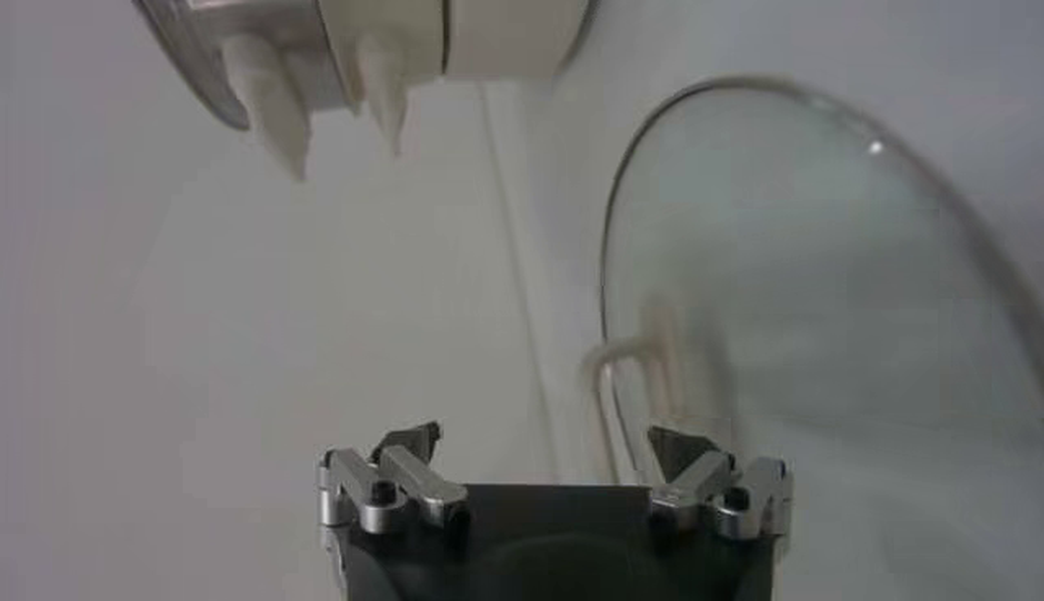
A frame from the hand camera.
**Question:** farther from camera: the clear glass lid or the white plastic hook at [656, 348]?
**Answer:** Comparing how far the clear glass lid and the white plastic hook at [656, 348] are from the camera, the farther is the white plastic hook.

